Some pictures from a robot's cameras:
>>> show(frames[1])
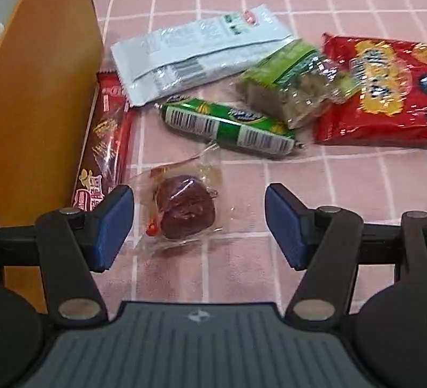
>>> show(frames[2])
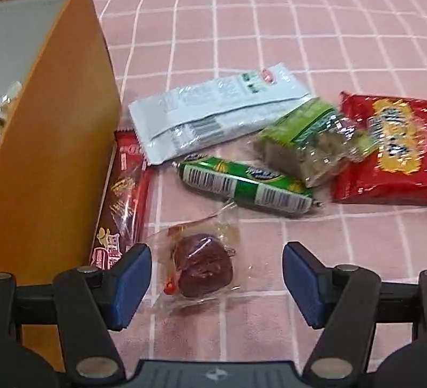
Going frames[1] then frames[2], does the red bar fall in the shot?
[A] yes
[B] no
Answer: A
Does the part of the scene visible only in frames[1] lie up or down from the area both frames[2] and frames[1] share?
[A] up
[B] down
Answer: B
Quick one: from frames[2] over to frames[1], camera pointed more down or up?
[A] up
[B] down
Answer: B
